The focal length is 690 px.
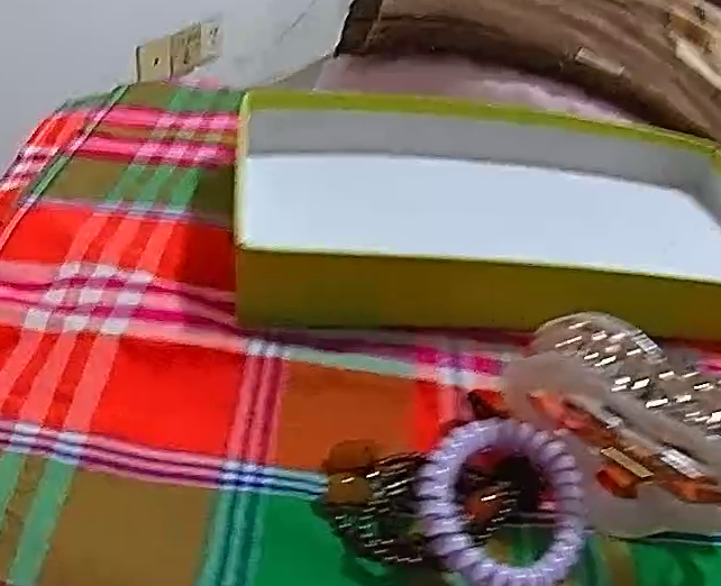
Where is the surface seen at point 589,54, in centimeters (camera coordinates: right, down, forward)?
(19.2, -21.2, 54.7)

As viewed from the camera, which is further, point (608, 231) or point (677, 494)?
point (608, 231)

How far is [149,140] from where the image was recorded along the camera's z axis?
1.165ft

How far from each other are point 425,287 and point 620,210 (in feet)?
0.549

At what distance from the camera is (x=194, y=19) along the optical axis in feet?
4.085

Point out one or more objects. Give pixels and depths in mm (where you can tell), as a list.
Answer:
- plaid cloth [120,488]: 182 mm
- lilac spiral hair tie [502,516]
- brown blanket [656,27]: 745 mm
- empty yellow-green box [523,290]: 243 mm

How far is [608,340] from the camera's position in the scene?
195 millimetres

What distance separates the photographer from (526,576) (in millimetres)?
166

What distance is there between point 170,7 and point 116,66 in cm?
16.9

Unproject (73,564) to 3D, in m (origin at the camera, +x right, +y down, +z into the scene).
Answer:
(-0.076, 0.069, 0.161)

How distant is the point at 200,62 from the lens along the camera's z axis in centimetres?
130.9

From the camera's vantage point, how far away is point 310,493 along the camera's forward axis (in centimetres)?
18.9

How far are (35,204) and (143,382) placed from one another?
0.135m

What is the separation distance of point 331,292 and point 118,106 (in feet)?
0.763

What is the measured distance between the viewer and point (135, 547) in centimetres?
16.8

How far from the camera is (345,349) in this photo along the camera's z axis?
236mm

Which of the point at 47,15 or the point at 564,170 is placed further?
the point at 47,15

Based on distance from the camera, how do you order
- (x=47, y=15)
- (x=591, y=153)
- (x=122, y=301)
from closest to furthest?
1. (x=122, y=301)
2. (x=591, y=153)
3. (x=47, y=15)
